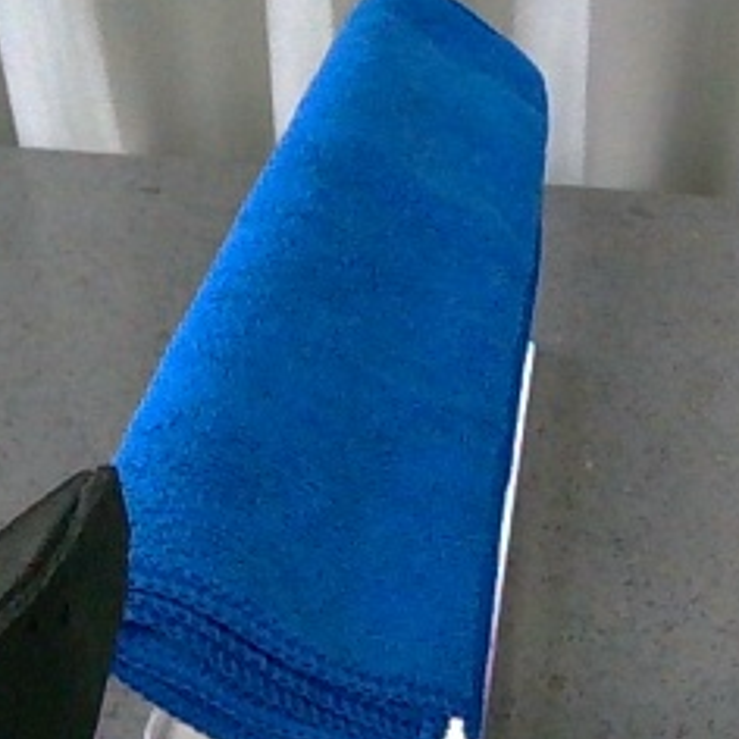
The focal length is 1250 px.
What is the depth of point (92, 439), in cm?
52.7
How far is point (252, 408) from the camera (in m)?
0.31
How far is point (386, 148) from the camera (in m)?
0.42
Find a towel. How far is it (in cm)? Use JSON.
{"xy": [339, 383], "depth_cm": 33.0}
